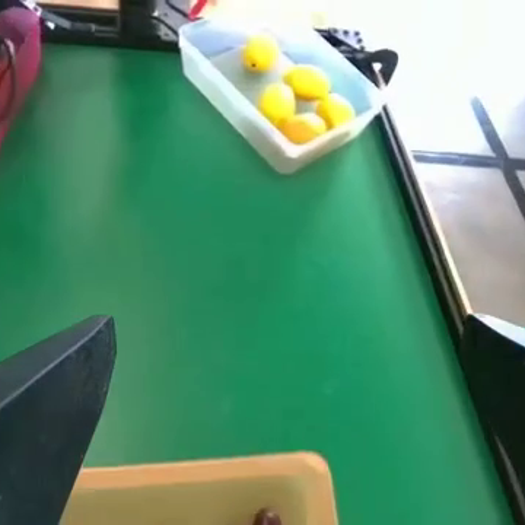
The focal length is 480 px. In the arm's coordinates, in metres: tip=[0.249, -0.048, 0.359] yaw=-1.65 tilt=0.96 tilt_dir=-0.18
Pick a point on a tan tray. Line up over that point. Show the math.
Tan tray: at (188, 493)
Where the gripper would land: (207, 517)
Gap right in the picture ≈ -0.018 m
Gap up in the picture ≈ 0.018 m
Picture right, in the arm's axes = (cos(yaw), sin(yaw)) = (cos(-1.65), sin(-1.65)) = (-0.079, -0.997)
Picture up, in the arm's axes = (-sin(yaw), cos(yaw)) = (0.997, -0.079)
Move = gap right · picture right + gap up · picture up = -0.018 · (-0.079, -0.997) + 0.018 · (0.997, -0.079) = (0.019, 0.017) m
Goal = tip + move = (0.249, -0.048) + (0.019, 0.017) = (0.268, -0.031) m
Distance to move = √(0.019² + 0.017²) = 0.025 m
Lined up before the move (within 0.02 m)? 0.025 ≥ 0.02, so no
